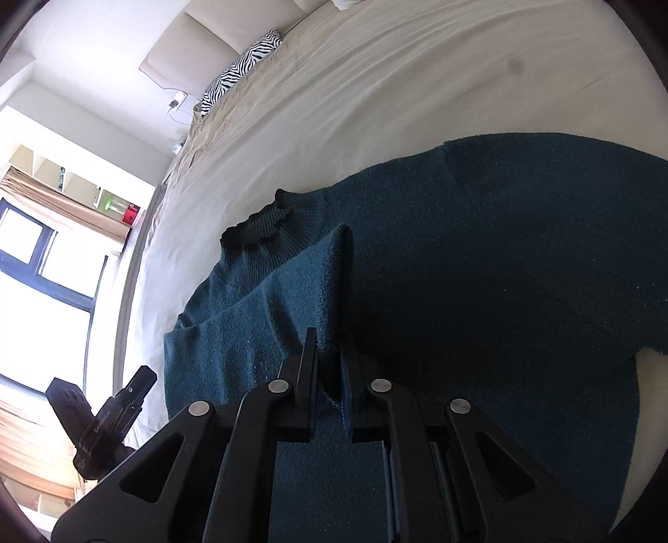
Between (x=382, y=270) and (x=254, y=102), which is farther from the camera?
(x=254, y=102)

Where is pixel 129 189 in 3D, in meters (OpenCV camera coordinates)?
(-1.710, -0.675, 1.665)

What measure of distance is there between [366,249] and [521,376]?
0.122 meters

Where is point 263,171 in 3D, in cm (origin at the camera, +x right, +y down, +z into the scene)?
(-8.7, -13.3, 33.0)

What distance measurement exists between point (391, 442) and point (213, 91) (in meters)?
1.620

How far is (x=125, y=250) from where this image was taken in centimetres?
179.2

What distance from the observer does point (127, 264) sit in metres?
1.389

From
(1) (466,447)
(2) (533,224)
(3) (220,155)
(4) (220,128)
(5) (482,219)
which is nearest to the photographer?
(1) (466,447)

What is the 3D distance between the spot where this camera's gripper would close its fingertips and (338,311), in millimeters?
22

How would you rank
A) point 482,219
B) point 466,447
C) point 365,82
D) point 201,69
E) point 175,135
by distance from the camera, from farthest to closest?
point 175,135
point 201,69
point 365,82
point 482,219
point 466,447

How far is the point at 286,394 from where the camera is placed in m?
0.076

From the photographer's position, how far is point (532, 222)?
102mm

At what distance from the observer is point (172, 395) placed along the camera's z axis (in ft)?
0.871

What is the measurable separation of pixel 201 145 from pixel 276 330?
908 millimetres

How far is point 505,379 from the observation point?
91mm

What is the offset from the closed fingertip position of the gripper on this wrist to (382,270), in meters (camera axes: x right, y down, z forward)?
(0.033, -0.035, 0.026)

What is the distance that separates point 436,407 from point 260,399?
56 millimetres

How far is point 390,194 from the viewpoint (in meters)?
0.172

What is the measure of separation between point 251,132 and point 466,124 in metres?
0.423

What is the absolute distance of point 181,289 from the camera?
37.7 cm

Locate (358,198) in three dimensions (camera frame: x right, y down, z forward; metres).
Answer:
(0.024, -0.053, 0.191)

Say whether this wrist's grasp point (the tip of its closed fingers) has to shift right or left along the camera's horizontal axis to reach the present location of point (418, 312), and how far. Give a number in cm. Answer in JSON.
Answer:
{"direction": "right", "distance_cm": 4.8}

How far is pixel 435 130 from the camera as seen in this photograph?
6.73 inches

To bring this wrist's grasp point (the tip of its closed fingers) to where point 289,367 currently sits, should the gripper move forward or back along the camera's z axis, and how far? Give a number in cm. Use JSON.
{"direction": "back", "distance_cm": 3.7}

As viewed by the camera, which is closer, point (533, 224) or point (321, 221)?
point (533, 224)

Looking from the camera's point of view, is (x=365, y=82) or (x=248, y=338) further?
(x=365, y=82)

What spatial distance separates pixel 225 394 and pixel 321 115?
33.8 centimetres
